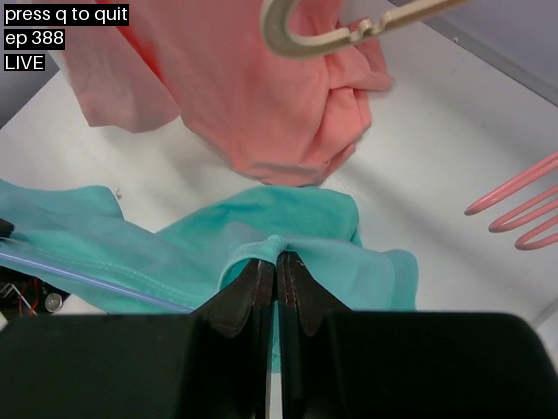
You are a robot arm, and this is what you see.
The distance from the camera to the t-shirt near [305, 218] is 50 centimetres.
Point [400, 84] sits 56 centimetres from the camera.
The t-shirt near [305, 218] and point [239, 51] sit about 27 centimetres from each other.
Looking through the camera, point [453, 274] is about 49 centimetres away.
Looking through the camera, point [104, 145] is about 61 centimetres away.
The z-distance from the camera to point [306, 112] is 54 centimetres.
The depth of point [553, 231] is 48 centimetres.
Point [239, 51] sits 52 centimetres from the camera.
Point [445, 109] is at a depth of 54 centimetres.
